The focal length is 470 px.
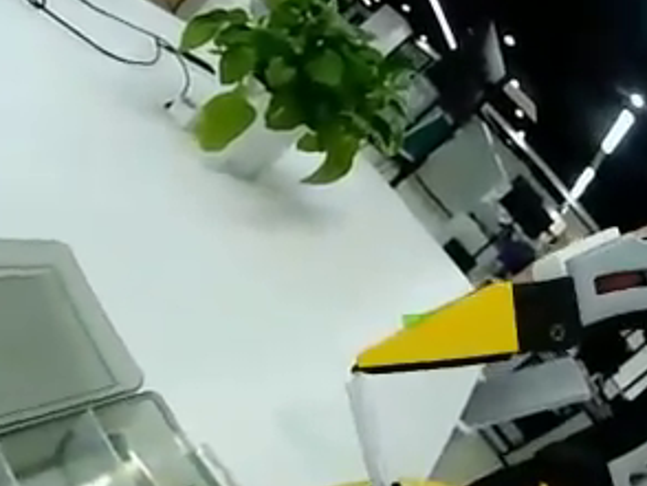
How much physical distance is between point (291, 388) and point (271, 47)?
16.98 inches

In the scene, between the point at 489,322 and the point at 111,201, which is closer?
the point at 489,322

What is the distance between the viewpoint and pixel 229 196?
618mm

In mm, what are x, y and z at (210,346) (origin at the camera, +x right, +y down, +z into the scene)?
(-96, 84, 373)

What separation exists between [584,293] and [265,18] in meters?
0.63

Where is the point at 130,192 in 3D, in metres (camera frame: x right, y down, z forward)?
(-0.196, -0.053, 0.440)

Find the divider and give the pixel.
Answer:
[370,434]

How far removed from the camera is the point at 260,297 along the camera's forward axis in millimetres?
494

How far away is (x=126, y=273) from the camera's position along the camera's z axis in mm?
354

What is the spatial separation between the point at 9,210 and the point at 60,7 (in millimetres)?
499

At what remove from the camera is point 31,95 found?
400 mm

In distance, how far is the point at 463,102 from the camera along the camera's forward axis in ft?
6.36

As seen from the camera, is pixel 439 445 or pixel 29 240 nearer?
pixel 29 240

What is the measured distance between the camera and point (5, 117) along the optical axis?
1.136 ft

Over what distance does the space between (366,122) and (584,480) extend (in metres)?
0.57

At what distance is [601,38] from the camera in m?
3.23

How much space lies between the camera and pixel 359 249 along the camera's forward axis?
901mm

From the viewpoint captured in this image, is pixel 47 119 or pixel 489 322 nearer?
pixel 489 322
